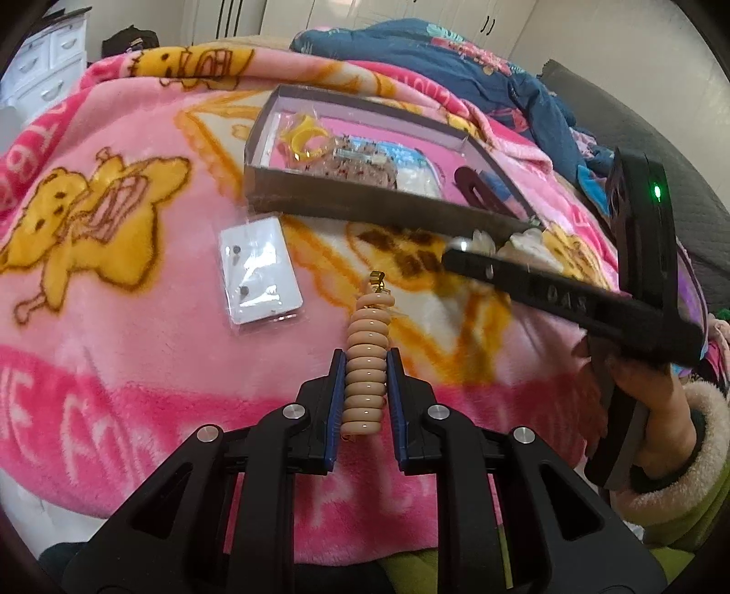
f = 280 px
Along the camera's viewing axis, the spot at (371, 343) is 0.12 metres out.
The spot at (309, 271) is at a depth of 0.17 metres.
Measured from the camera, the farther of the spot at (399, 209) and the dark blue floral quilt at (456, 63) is the dark blue floral quilt at (456, 63).
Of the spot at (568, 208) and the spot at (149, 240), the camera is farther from the spot at (568, 208).
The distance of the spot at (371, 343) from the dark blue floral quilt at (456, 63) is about 0.70 metres.
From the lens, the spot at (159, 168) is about 0.19 metres away.
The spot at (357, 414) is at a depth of 0.10 metres.
